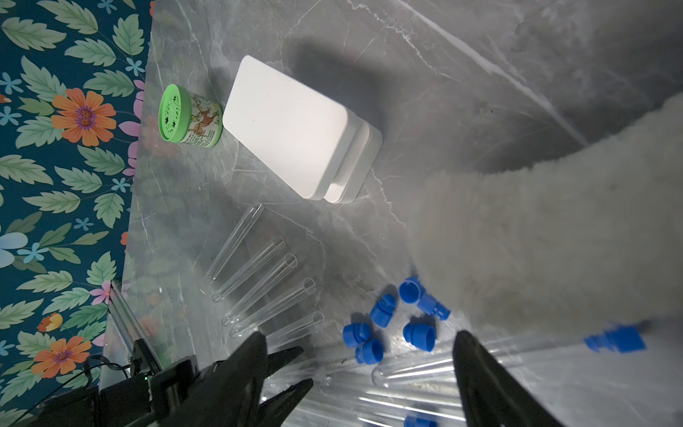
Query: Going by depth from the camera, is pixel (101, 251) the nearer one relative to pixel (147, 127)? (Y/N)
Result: N
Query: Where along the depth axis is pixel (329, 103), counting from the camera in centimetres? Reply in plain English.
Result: It's about 16.4 cm away.
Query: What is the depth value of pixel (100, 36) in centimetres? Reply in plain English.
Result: 50.0 cm or so.
